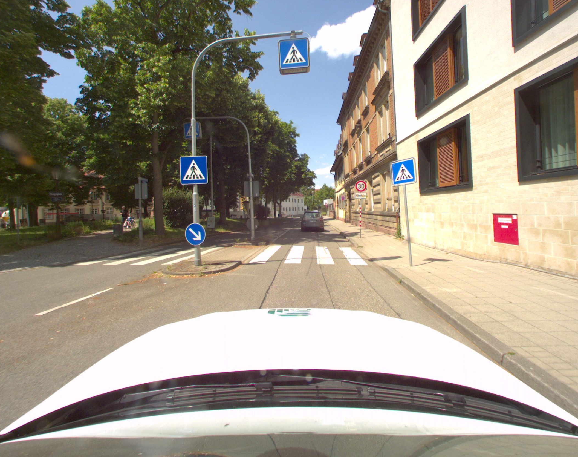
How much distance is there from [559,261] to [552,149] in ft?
8.06

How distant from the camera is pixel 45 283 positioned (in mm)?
6157

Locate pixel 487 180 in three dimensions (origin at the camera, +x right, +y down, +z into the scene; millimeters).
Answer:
(5132, -1249, 6855)

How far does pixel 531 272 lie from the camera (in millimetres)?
5664

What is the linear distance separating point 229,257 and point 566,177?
852cm

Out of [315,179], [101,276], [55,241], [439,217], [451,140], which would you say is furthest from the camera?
[315,179]

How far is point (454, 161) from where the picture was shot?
843cm

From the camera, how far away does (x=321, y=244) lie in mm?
12749

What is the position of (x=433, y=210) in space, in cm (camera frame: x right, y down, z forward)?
(520, -66, 960)

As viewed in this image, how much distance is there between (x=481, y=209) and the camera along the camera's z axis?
7.24m

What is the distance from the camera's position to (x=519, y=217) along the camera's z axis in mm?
6093

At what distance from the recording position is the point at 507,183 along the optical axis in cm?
629

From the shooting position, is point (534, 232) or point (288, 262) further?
point (288, 262)

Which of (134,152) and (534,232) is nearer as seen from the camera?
(534,232)

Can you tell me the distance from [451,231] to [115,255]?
40.3ft

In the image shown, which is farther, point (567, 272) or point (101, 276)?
point (101, 276)

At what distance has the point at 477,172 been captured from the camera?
7180 mm

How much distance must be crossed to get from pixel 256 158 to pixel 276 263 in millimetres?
20054

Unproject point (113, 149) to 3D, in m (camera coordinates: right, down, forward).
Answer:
(-9.39, -4.18, 13.78)

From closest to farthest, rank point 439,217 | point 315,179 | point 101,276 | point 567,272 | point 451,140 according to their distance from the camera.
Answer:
point 567,272
point 101,276
point 451,140
point 439,217
point 315,179

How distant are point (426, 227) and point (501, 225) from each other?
141 inches

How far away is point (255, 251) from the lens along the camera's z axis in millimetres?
10304

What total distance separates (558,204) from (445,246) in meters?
3.99
